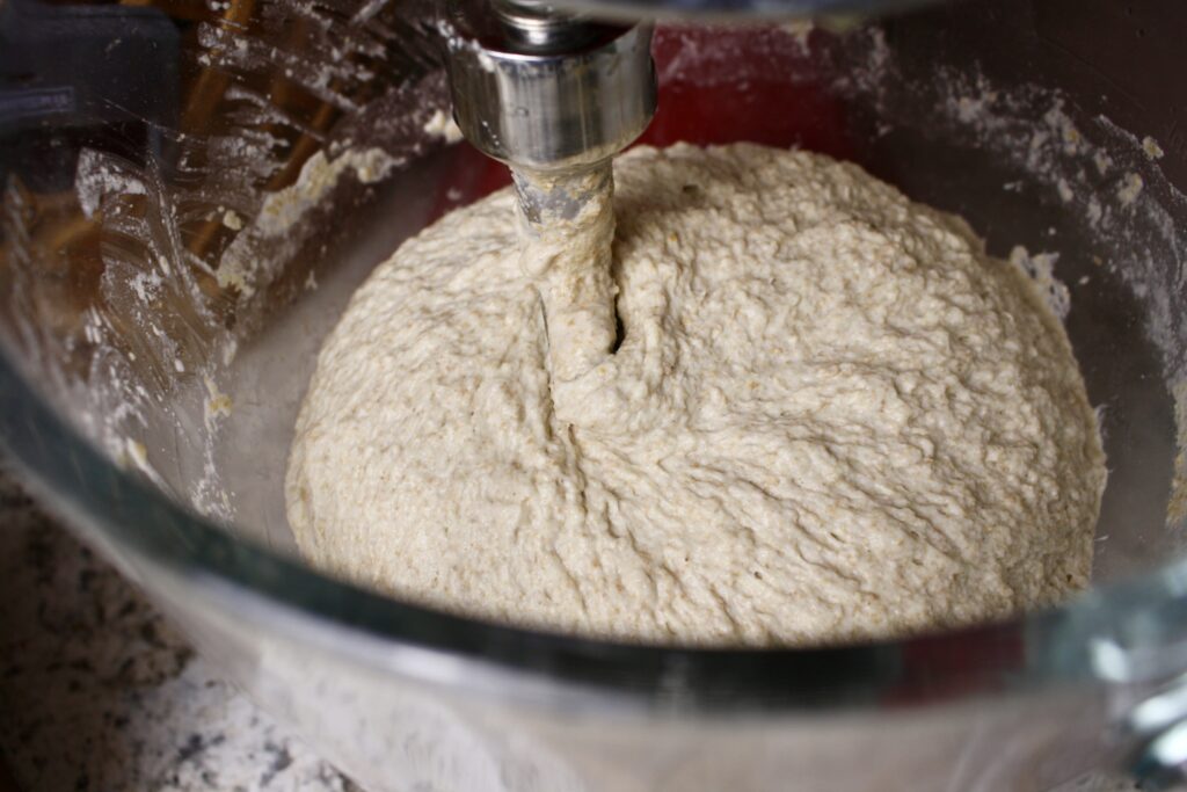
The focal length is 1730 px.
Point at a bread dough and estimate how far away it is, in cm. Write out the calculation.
Position in the image: (707, 418)
Edge pixels: (298, 424), (1093, 418)
Size in pixels = √((1093 − 298)² + (424 − 418)²) = 795 px
Actual size ≈ 17.0 cm
Depth = focal length × actual size ÷ size in pixels = 1730 × 17.0 ÷ 795 = 37.0 cm
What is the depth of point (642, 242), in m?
0.384
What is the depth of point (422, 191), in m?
0.447
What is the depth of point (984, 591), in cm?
35.2
